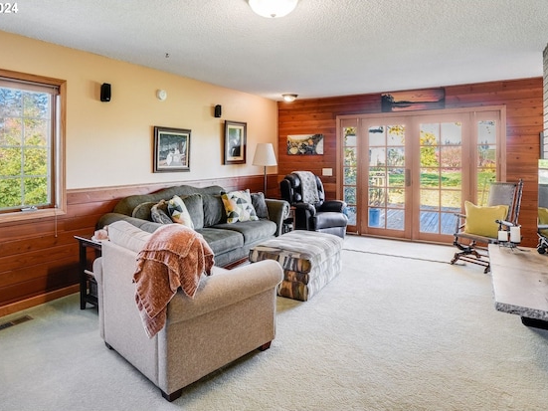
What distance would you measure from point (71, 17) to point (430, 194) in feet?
16.5

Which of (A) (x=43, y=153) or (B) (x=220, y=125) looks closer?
(A) (x=43, y=153)

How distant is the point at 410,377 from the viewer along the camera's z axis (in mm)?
2198

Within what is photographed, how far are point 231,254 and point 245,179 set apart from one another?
224 cm

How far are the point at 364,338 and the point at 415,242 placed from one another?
349 cm

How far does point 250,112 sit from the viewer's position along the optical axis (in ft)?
20.3

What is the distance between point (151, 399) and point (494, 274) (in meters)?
2.47

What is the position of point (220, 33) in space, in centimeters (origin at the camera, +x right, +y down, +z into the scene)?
(-46, -149, 323)

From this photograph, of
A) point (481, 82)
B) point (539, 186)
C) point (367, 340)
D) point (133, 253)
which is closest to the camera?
point (133, 253)

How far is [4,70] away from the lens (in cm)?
323

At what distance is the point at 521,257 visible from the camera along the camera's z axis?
311 centimetres

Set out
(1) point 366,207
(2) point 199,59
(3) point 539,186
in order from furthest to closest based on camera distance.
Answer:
(1) point 366,207 → (2) point 199,59 → (3) point 539,186

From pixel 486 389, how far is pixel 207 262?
175 centimetres

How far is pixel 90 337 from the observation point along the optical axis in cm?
280

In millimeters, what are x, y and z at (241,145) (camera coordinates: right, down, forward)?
(-525, -963, 6016)

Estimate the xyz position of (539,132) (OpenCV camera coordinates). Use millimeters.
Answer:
(3545, -970, 4790)

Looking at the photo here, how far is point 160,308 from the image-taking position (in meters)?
1.87

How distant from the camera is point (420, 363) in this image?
2.34 meters

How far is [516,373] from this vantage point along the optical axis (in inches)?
86.8

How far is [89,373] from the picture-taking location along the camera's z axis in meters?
2.31

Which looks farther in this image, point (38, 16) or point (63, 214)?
point (63, 214)

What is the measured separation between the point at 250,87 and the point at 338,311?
12.2 feet

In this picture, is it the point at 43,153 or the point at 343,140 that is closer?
the point at 43,153
